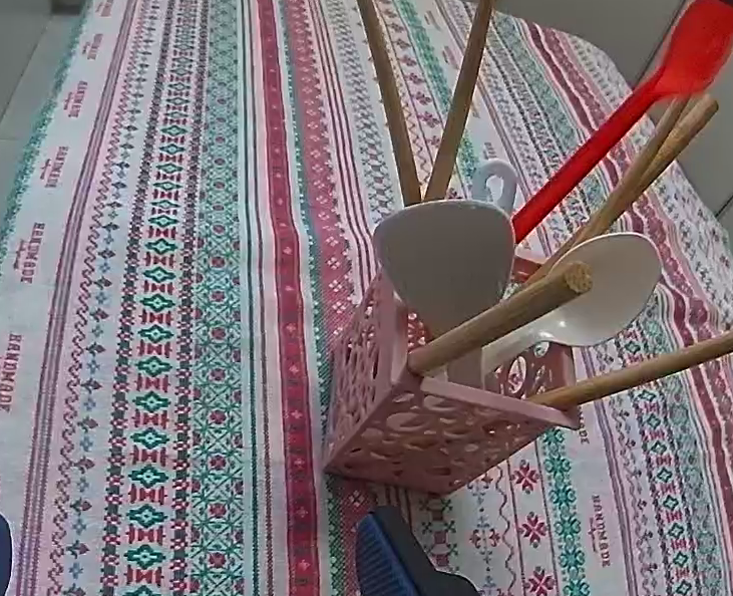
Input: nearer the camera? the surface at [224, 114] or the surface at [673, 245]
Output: The surface at [224, 114] is the nearer one.
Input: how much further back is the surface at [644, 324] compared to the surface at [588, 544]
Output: About 11.5cm further away.
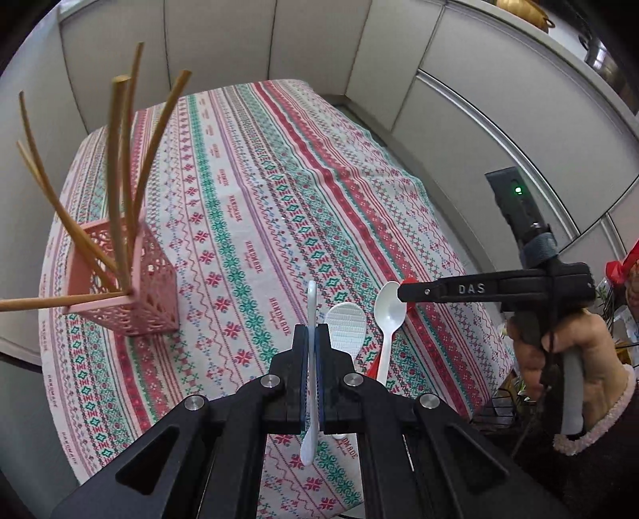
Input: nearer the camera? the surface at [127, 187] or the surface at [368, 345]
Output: The surface at [127, 187] is the nearer one.
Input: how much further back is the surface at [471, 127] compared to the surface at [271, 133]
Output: About 15.7cm further away.
